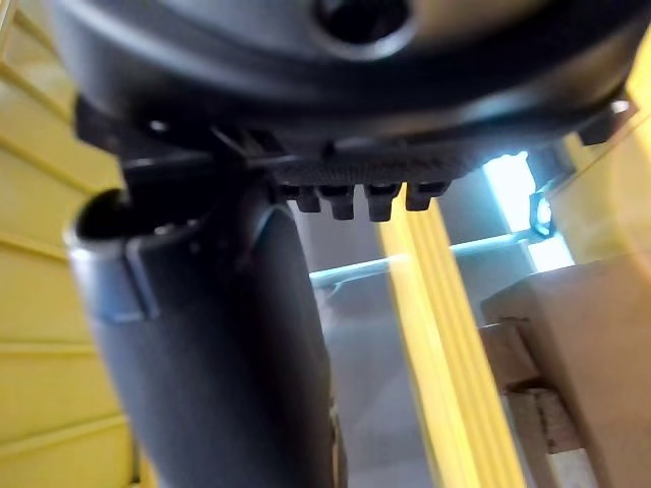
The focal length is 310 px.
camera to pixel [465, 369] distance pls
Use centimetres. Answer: 31.8 cm.
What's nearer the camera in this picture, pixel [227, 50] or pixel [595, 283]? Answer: Pixel [227, 50].
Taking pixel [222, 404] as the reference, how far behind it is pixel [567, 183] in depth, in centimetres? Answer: 79.4 cm.
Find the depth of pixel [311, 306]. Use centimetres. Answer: 7.3 cm.
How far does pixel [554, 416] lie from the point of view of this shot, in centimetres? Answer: 50.9 cm.
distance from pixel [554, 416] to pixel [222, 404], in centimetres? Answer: 64.9 cm.
